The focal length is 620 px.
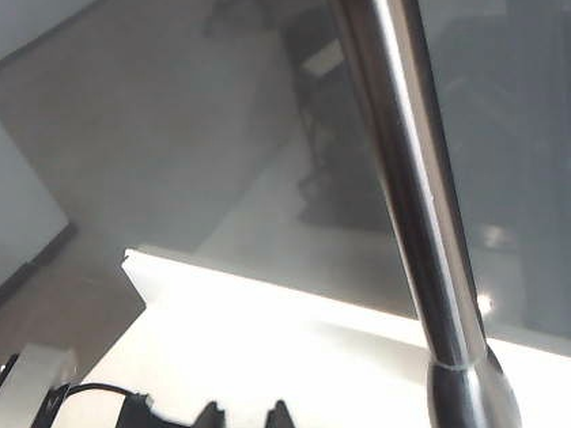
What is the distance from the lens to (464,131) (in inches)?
10.41

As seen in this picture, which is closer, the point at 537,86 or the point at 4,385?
the point at 537,86

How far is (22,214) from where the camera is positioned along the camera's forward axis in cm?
57.3

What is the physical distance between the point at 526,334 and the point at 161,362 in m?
0.290

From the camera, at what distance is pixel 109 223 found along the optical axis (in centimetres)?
50.4

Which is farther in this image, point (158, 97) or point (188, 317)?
point (188, 317)

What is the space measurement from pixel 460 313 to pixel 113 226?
341 millimetres

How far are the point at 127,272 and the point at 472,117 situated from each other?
1.181 feet

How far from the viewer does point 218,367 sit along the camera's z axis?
19.00 inches

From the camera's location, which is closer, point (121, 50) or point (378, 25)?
point (378, 25)

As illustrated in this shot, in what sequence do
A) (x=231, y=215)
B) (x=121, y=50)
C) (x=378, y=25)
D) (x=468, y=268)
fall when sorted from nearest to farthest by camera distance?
(x=378, y=25)
(x=468, y=268)
(x=121, y=50)
(x=231, y=215)

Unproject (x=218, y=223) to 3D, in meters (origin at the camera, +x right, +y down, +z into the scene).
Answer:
(-0.046, 0.006, 0.424)

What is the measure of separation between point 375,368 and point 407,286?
8.6cm

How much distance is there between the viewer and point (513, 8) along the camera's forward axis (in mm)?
216

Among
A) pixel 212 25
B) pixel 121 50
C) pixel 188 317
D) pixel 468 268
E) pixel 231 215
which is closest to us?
pixel 468 268

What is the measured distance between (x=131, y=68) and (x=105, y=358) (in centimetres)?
27.7

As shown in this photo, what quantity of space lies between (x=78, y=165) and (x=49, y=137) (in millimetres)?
28

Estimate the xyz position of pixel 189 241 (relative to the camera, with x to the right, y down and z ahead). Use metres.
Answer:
(-0.071, 0.020, 0.462)

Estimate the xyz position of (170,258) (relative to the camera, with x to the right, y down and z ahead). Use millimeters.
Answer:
(-91, 36, 498)

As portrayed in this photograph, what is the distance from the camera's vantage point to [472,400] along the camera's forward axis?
0.256 metres

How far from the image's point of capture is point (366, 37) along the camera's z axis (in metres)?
0.158

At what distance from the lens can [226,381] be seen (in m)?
0.470

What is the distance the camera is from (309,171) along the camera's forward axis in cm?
33.6
